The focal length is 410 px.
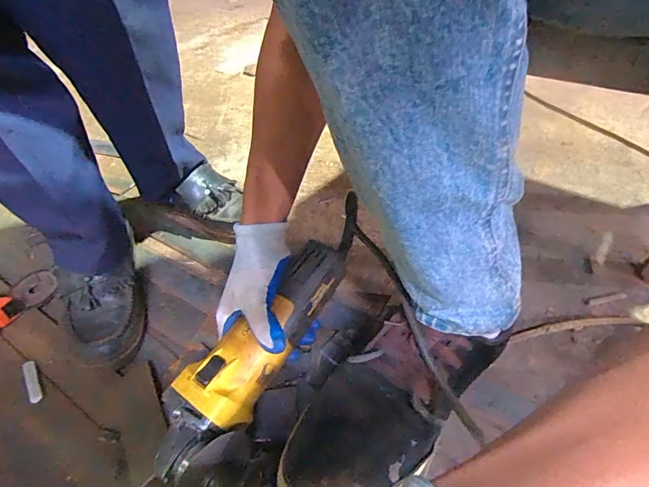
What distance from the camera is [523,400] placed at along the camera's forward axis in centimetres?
44.4

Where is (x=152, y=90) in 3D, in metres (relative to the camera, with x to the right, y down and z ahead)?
(-0.192, -0.169, 0.443)

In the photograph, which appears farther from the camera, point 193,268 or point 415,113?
point 193,268

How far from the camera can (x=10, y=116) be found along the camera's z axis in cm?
38.6

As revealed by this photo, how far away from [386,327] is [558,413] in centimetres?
18.2

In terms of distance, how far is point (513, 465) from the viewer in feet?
0.532

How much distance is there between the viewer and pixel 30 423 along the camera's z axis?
0.437 m

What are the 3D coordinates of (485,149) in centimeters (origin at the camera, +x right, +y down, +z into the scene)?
(9.1, -5.3, 23.5)

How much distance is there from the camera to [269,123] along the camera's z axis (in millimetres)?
400

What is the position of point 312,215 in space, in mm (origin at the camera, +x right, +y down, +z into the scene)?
(-22, -47, 689)

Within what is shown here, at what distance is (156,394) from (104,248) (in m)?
0.183

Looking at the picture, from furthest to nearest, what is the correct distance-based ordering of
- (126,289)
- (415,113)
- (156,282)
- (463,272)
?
1. (156,282)
2. (126,289)
3. (463,272)
4. (415,113)

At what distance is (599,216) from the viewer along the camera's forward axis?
0.645 m

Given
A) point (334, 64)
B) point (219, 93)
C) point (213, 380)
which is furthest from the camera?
point (219, 93)

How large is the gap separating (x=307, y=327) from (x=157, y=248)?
0.346 meters

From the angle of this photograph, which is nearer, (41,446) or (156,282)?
(41,446)

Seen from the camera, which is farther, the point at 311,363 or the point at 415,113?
the point at 311,363

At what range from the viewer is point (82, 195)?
0.444m

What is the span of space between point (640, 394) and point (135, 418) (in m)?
0.443

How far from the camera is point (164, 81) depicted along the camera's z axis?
461 mm

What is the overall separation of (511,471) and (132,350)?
1.481 ft

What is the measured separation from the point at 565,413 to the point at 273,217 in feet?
0.976

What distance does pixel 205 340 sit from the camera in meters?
0.496
